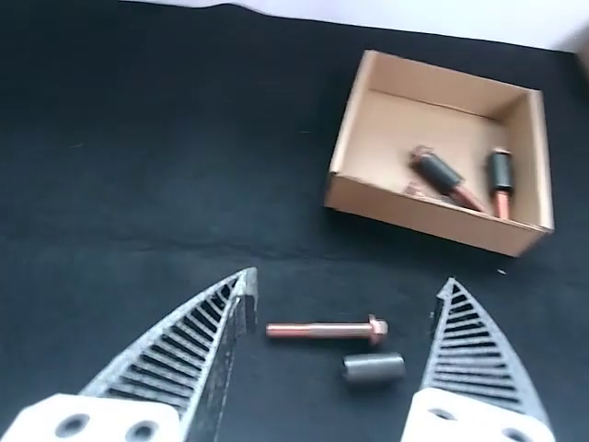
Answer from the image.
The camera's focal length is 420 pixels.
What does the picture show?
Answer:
Two ribbed gripper fingers reach over a dark surface with a coppery bolt and a dark cylinder, near an open box holding bolts with dark sleeves.
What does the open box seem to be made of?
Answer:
It seems to be made of cardboard.
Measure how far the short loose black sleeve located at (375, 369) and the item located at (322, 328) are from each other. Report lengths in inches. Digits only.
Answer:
1.5
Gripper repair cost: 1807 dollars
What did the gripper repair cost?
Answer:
1807 dollars
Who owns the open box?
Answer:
Can't tell from the photo.
